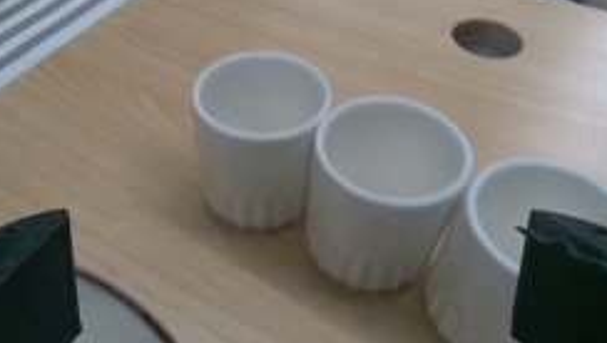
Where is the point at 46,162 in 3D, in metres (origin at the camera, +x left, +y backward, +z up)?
(0.147, -0.296, 0.005)

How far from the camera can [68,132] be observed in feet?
1.025

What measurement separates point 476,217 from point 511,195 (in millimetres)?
35

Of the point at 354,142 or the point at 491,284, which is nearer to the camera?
the point at 491,284

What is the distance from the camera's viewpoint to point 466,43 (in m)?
0.408

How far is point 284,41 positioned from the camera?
1.285 feet

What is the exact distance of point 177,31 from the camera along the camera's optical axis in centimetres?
39.1

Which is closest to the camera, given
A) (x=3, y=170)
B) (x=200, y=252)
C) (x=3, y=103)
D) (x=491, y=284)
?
(x=491, y=284)

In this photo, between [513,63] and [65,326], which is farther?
[513,63]

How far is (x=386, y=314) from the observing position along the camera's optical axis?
24.9 cm

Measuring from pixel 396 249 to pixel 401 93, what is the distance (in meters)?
0.159

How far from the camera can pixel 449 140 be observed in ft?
0.776

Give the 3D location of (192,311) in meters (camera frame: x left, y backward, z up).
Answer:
(0.051, -0.241, -0.064)

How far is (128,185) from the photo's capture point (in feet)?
0.948

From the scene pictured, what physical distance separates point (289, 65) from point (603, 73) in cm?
24.3

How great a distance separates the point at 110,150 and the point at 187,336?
12.8 cm

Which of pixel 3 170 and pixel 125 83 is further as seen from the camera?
pixel 125 83

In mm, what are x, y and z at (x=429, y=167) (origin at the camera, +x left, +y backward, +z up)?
(-55, -247, 1)

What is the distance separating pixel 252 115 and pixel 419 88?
0.133 meters

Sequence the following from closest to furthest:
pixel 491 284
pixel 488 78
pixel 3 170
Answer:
1. pixel 491 284
2. pixel 3 170
3. pixel 488 78

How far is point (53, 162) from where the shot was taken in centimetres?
29.6

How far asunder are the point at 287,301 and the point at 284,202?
0.153 ft

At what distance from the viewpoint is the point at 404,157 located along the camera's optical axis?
255 mm
